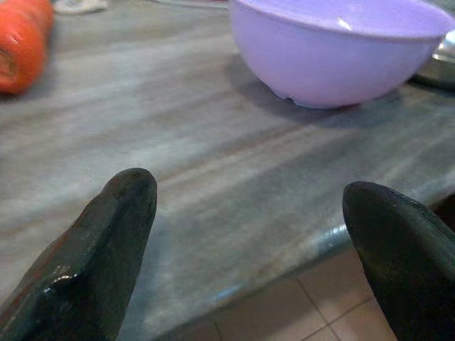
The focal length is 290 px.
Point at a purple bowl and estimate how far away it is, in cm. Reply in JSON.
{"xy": [329, 53], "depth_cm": 14.8}
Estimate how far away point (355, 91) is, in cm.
17.0
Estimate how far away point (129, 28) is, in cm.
28.7
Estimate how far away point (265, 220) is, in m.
0.125
